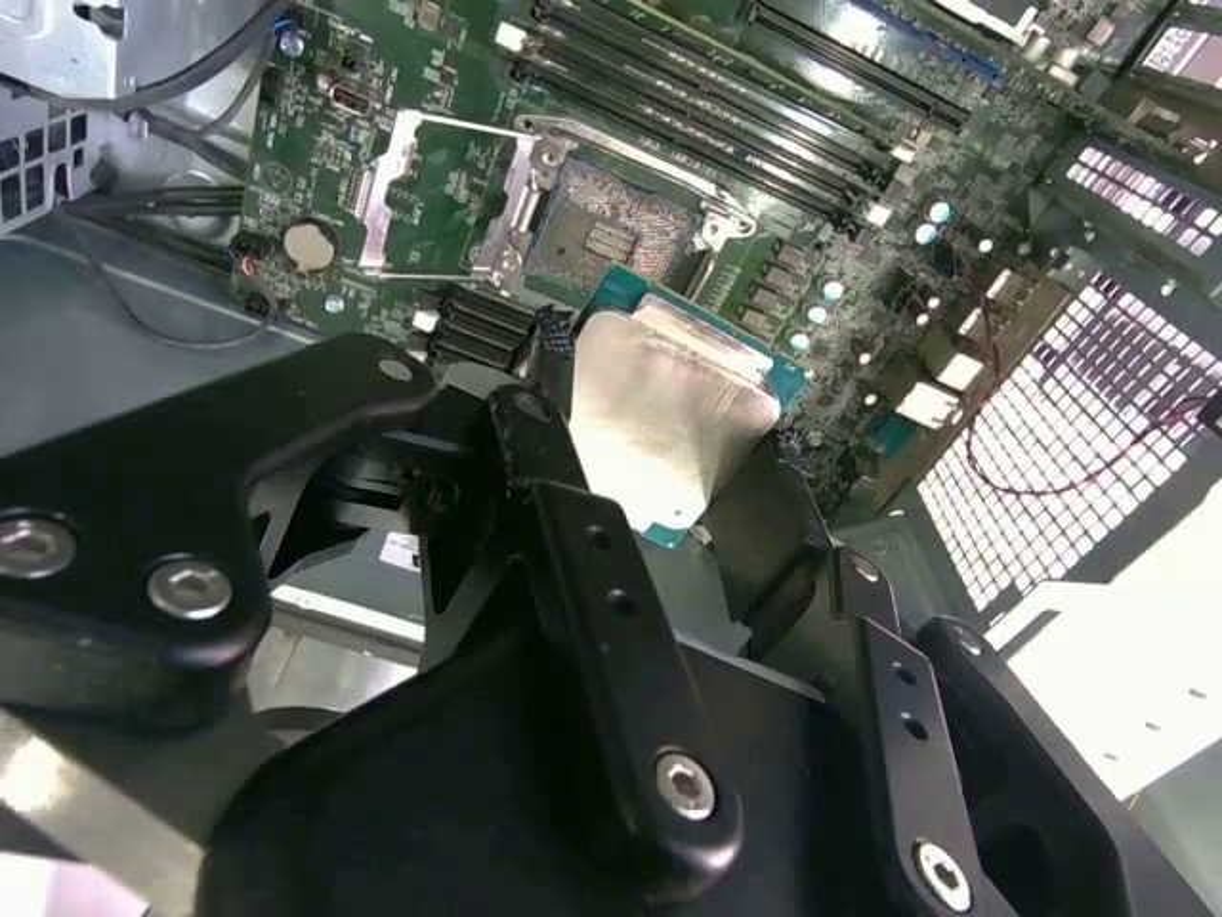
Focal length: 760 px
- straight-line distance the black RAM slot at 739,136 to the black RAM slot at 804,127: 24 mm
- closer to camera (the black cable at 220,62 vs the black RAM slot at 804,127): the black cable
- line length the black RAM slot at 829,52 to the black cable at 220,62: 202 mm
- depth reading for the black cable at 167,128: 302 mm
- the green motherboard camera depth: 292 mm
